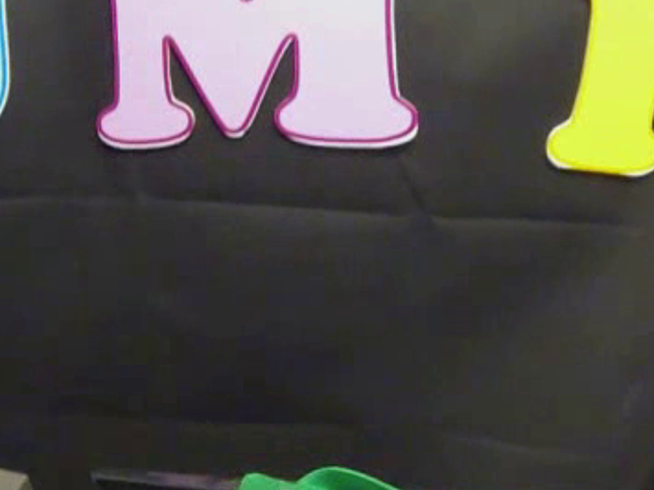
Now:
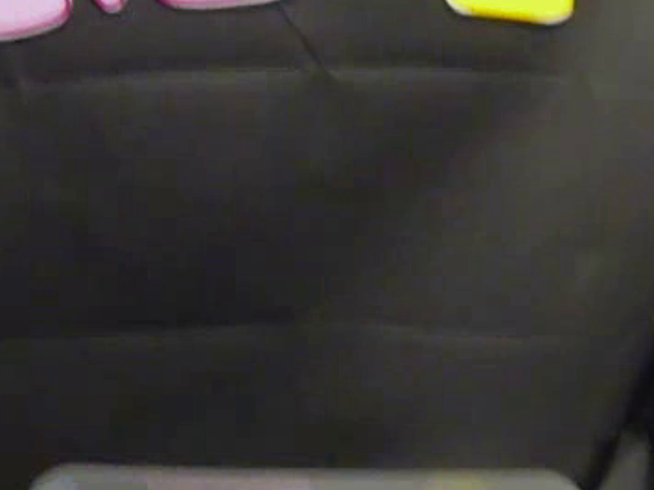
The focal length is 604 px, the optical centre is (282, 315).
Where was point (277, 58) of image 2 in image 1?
[386, 202]
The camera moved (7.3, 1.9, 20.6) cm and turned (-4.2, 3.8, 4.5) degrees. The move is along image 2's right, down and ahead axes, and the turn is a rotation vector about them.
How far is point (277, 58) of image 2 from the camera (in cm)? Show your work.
Match in image 1: (386, 202)
Lens distortion: too large to triangulate
Depth: about 46.4 cm
